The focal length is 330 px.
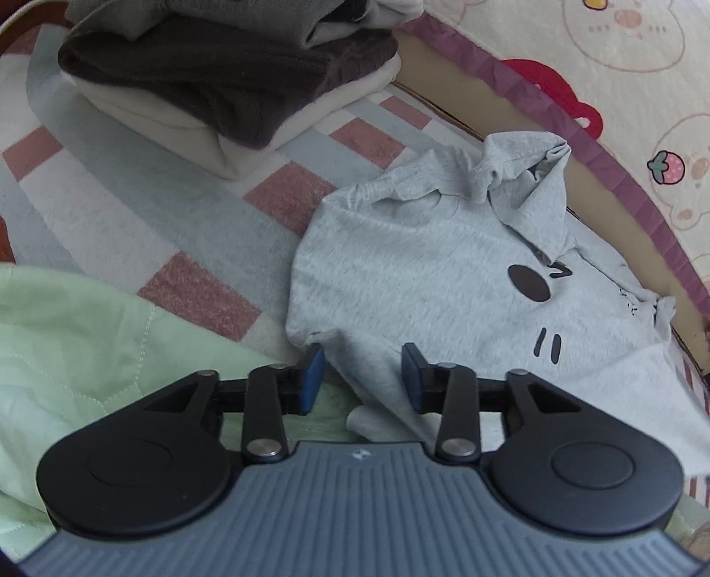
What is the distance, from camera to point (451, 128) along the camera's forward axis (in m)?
0.45

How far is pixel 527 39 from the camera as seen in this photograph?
33.5 centimetres

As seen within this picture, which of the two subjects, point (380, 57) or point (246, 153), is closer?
point (246, 153)

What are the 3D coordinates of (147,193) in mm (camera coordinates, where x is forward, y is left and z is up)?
(201, 156, 67)

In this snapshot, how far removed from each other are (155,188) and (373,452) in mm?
236

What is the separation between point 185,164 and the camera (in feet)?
0.74

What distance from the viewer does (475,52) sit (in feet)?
1.26

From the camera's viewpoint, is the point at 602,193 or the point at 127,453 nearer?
the point at 127,453

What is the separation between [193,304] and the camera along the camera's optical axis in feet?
0.59

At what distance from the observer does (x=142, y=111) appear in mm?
203

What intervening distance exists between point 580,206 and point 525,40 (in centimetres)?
27.6

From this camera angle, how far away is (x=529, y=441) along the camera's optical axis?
60mm

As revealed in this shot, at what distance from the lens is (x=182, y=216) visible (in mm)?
205

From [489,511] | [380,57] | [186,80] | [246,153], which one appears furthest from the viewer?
[380,57]

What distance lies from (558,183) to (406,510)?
0.39 metres

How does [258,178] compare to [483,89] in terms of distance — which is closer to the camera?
[258,178]

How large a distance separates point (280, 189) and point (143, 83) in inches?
6.05

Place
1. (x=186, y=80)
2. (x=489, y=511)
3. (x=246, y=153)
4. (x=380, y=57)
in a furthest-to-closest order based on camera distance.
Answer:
(x=380, y=57) → (x=246, y=153) → (x=186, y=80) → (x=489, y=511)

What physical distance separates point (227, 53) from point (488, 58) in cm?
39.8

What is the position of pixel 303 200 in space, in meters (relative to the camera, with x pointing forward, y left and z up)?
(0.257, 0.046, 0.067)

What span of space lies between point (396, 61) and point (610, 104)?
1.096ft

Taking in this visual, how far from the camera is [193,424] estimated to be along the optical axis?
6.5 centimetres

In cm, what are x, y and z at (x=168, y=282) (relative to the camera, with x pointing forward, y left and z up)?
(17.9, 11.8, 0.1)
